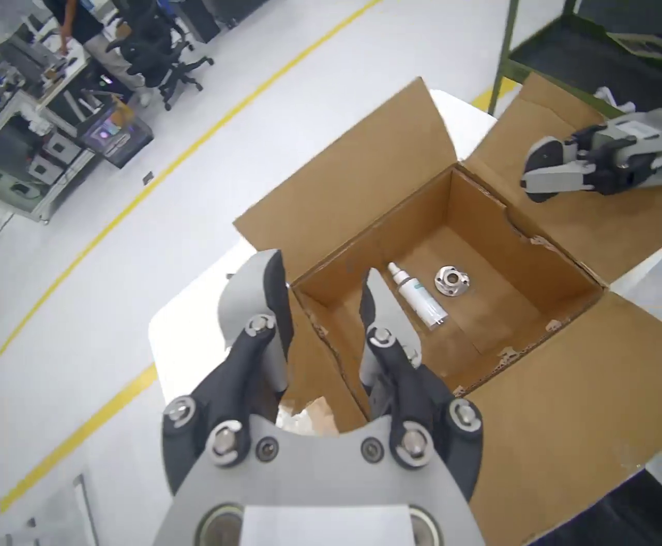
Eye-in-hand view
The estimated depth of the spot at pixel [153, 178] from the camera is 2064 mm.
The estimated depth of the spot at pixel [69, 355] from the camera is 1688 mm.
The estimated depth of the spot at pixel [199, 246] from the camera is 1604 mm.
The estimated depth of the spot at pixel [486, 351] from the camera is 384 mm.
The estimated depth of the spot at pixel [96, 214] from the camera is 2204 mm.
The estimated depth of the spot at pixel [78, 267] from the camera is 2028 mm.
